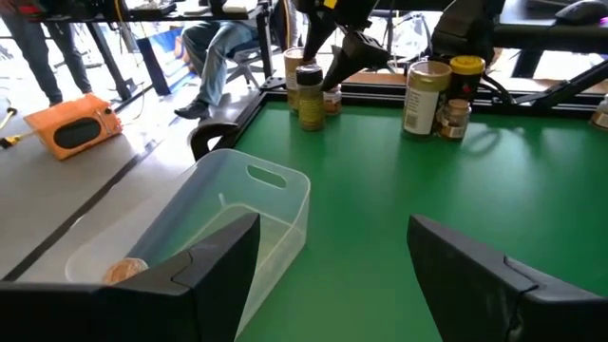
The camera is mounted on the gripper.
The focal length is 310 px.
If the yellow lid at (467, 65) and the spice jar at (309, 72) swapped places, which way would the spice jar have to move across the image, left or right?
right
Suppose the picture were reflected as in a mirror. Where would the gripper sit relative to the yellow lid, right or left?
right
